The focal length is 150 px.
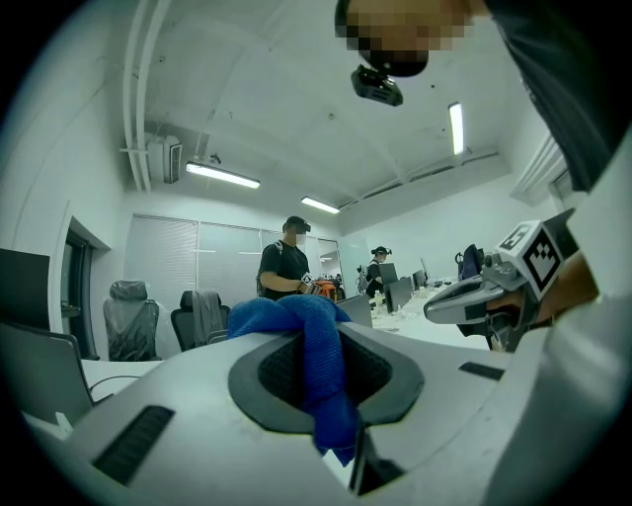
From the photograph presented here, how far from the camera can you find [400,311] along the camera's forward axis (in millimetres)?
1048

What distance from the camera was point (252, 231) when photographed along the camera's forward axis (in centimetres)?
276.3

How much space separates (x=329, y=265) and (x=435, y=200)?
10.591ft

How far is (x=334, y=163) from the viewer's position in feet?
9.579

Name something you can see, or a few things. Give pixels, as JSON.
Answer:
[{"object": "cloth", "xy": [307, 341]}]

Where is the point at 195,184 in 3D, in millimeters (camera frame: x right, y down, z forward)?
(-2228, -1231, 2119)

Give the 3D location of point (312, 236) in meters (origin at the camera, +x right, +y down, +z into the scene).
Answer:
(-0.137, -0.399, 3.847)

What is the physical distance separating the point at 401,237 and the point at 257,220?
11.233 ft

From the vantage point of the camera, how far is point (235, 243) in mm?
2502

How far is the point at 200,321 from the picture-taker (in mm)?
952

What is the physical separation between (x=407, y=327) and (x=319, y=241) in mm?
3365

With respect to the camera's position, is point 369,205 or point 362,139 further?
point 369,205

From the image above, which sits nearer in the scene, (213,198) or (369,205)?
(213,198)

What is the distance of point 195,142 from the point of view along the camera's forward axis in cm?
173.3

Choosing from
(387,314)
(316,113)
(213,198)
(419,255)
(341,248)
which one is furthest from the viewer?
(341,248)

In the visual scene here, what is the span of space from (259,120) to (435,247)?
426.2 centimetres

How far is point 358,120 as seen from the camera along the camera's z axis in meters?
1.792

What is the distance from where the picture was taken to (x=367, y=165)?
9.908 ft
